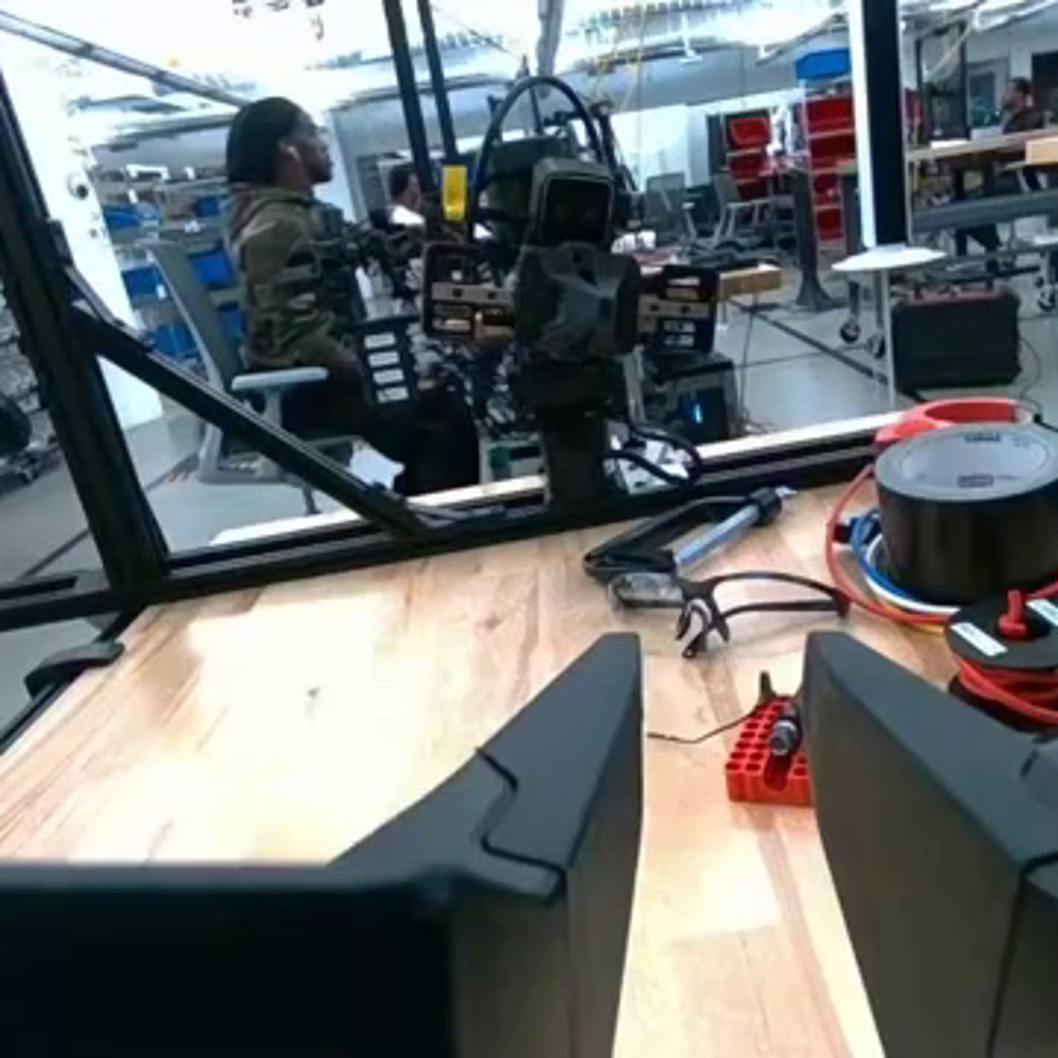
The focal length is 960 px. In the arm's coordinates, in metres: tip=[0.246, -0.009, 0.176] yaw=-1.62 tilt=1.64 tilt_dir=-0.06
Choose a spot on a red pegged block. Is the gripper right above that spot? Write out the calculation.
Red pegged block: pixel (765, 780)
Where the gripper would land: below the picture
Offset right in the picture ≈ 0.023 m
Offset up in the picture ≈ 0.246 m
Picture right, in the arm's axes = (cos(yaw), sin(yaw)) = (cos(-1.62), sin(-1.62)) = (-0.049, -0.999)
Picture up, in the arm's axes = (-sin(yaw), cos(yaw)) = (0.999, -0.049)
Move = offset right * picture right + offset up * picture up = 0.023 * (-0.049, -0.999) + 0.246 * (0.999, -0.049) = (0.245, -0.035) m
New position = tip + move = (0.246, -0.009) + (0.245, -0.035) = (0.491, -0.044) m
Length of the move = sqrt(0.245^2 + (-0.035)^2) = 0.247 m
Lined up (within 0.02 m)? 0.247 >= 0.02, so no
